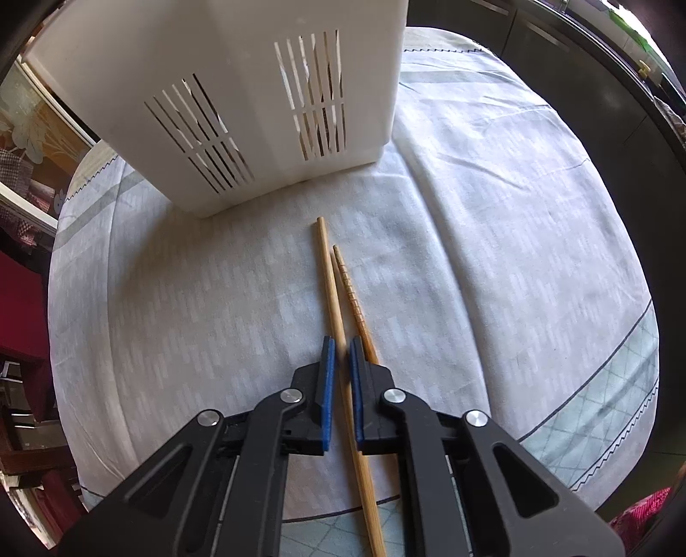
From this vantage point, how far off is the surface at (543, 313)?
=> Around 4.9 inches
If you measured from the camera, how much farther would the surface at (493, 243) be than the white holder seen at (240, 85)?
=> Around 2.5 inches
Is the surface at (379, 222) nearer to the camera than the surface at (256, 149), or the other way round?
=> The surface at (256, 149)
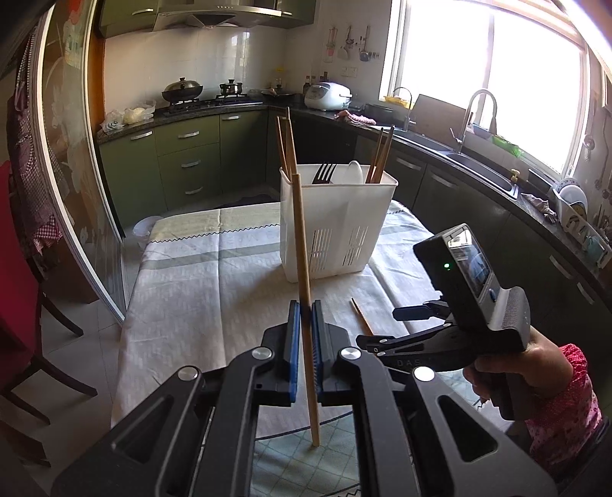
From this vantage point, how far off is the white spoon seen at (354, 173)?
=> Around 12.3 inches
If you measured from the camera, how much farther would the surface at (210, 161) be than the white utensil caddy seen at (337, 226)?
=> Around 49.9 inches
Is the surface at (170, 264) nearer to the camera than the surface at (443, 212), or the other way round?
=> The surface at (170, 264)
